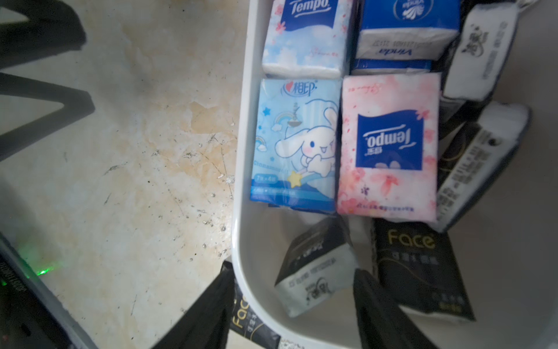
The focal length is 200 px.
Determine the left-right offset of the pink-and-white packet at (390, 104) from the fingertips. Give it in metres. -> 0.054 m right, approximately.
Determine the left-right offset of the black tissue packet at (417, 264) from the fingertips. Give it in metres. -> 0.077 m right, approximately.
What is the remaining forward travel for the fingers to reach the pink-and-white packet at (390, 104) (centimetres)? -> 4.3 cm in the pointing direction.
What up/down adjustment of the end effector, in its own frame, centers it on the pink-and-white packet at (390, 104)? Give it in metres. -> It's 0.071 m up in the gripper's frame.
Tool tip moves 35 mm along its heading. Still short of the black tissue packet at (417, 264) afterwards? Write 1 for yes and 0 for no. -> 0
